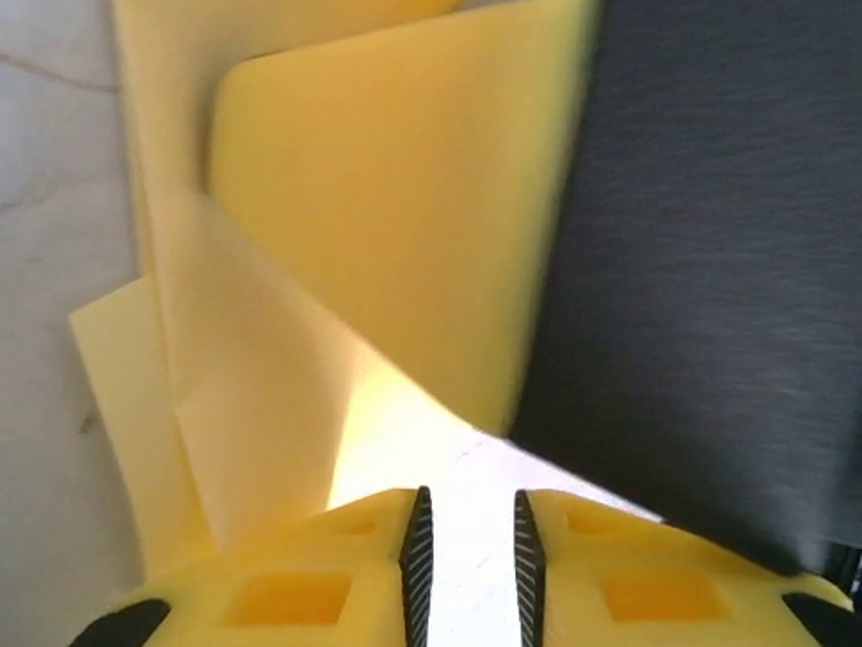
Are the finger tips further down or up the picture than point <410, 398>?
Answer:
Down
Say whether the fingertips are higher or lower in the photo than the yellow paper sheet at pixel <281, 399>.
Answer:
Lower
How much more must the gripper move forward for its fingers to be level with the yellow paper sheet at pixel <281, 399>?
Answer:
Around 0.008 metres
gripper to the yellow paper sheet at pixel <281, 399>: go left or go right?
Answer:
Left
